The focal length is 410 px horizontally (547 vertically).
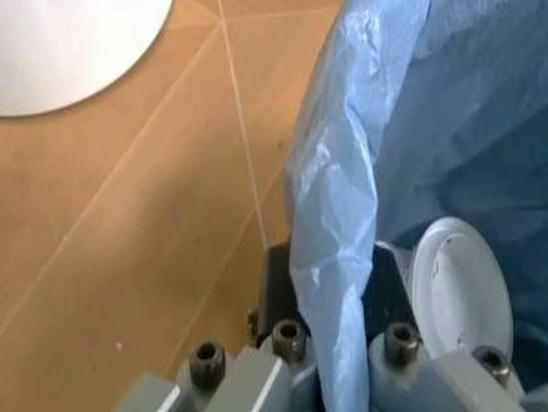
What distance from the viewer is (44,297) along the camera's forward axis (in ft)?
1.295

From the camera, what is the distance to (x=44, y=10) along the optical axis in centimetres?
37.0

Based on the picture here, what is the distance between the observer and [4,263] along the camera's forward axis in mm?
400

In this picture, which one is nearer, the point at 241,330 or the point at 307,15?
the point at 241,330

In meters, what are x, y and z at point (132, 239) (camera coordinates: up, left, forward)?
(-0.026, 0.146, 0.425)

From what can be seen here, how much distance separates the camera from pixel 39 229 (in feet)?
1.364

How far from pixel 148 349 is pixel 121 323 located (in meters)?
0.034

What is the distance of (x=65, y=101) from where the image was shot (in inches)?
17.70

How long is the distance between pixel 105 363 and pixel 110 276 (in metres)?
0.064

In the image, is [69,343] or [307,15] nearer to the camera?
[69,343]

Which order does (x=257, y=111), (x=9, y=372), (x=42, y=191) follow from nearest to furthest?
(x=9, y=372) → (x=42, y=191) → (x=257, y=111)

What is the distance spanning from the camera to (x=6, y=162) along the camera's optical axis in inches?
17.14

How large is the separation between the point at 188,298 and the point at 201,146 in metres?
0.135

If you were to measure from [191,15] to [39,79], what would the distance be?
19.4 centimetres

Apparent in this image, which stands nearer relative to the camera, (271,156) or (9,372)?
(9,372)

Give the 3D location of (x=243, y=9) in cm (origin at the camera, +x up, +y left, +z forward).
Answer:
(19.3, 3.9, 54.7)

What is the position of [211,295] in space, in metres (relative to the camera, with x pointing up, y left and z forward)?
(-0.069, 0.063, 0.416)

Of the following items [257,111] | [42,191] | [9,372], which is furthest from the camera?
[257,111]

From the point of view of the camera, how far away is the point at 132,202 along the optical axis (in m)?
0.438

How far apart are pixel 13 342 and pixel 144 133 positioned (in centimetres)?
20.3

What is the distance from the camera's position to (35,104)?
17.32 inches

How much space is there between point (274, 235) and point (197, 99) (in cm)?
15.6

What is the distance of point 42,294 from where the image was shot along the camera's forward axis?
1.296ft
